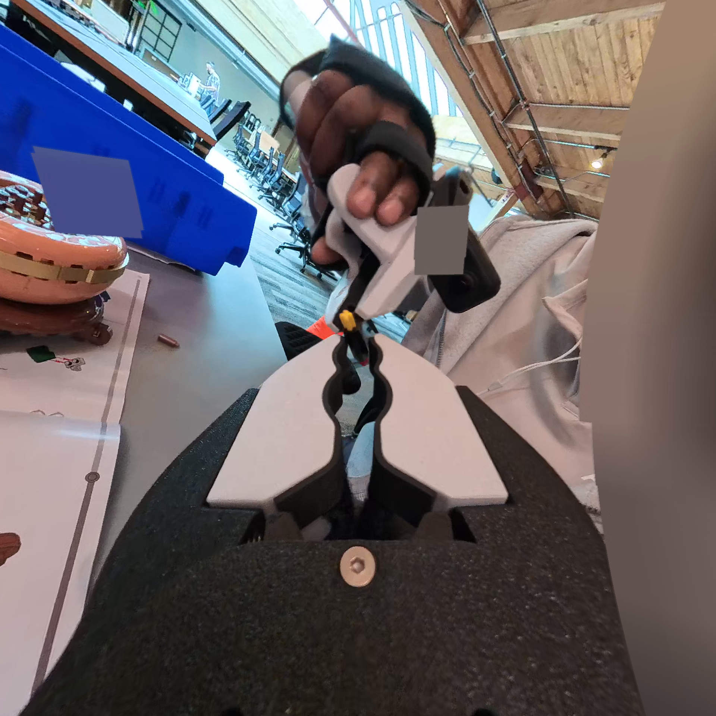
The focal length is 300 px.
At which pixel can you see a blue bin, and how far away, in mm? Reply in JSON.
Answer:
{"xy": [155, 174], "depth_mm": 294}

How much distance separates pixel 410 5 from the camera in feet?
9.968

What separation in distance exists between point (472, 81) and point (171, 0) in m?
4.589

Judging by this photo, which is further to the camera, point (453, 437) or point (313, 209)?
point (313, 209)

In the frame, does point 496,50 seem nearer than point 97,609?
No

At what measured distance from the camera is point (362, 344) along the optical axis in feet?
0.415

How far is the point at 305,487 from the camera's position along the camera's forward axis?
2.61 inches

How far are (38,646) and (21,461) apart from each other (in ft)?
0.240

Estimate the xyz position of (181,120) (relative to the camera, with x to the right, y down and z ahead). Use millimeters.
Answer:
(-773, -1041, 1317)

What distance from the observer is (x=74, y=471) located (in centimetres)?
14.0

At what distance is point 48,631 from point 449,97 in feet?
22.286

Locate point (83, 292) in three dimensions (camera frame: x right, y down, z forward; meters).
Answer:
(-0.155, -0.037, 0.169)

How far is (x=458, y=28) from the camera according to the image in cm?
330.0

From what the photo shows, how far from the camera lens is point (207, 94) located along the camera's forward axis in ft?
14.228

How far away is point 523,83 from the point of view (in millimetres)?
3701

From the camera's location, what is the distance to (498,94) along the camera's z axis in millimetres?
3838

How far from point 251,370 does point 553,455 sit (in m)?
0.269

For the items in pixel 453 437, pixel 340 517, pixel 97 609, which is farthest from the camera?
pixel 340 517
